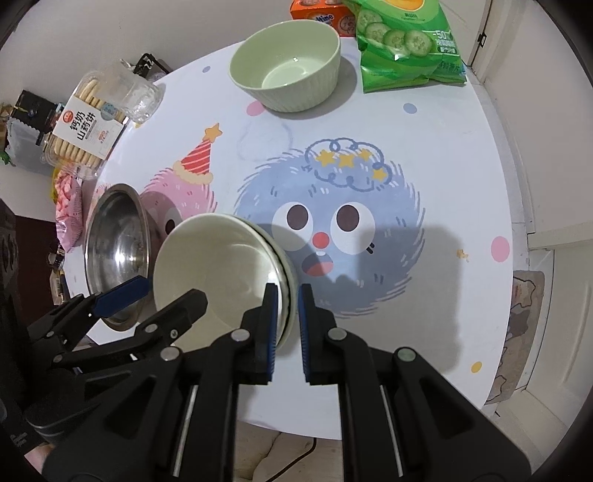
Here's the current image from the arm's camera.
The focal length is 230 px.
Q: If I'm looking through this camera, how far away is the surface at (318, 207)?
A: 20 cm
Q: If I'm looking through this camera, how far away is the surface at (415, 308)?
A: 16 cm
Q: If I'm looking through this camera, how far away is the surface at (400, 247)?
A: 17 cm
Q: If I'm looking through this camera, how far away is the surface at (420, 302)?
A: 16 cm
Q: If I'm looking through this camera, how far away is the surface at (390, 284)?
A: 17 cm
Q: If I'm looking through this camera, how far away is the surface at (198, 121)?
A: 26 cm
